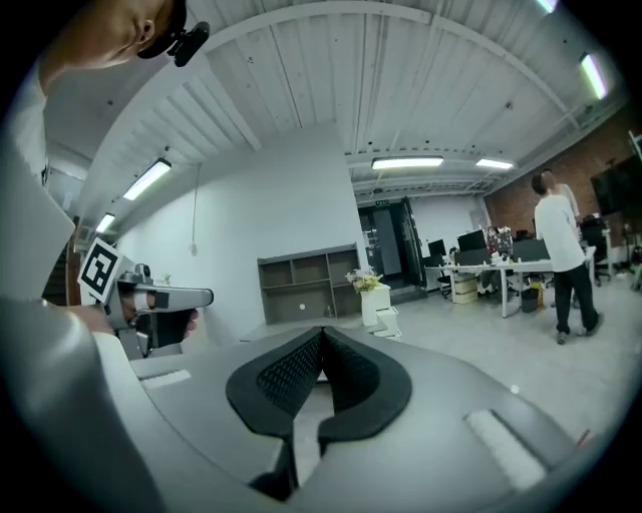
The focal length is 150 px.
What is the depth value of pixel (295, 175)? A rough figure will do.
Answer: Approximately 5ft.
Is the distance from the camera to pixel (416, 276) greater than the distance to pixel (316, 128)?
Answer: Yes.
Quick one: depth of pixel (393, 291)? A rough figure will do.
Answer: Approximately 12ft.
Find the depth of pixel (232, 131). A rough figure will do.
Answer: Approximately 5ft.
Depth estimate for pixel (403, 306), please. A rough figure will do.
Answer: Approximately 10ft.
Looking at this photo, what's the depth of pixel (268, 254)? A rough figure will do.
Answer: Approximately 5ft.
